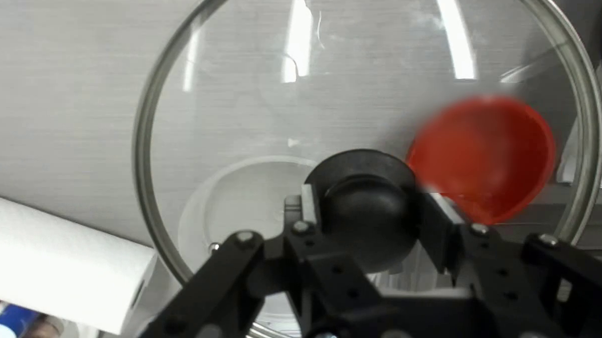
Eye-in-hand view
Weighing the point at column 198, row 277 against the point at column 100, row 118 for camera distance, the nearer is the point at column 198, row 277.
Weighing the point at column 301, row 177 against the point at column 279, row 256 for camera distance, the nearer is the point at column 279, row 256.
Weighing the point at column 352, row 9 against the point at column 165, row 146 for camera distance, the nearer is the point at column 352, row 9.
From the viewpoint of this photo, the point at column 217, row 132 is 46 centimetres away.
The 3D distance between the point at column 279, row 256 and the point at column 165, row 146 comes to 40 centimetres.
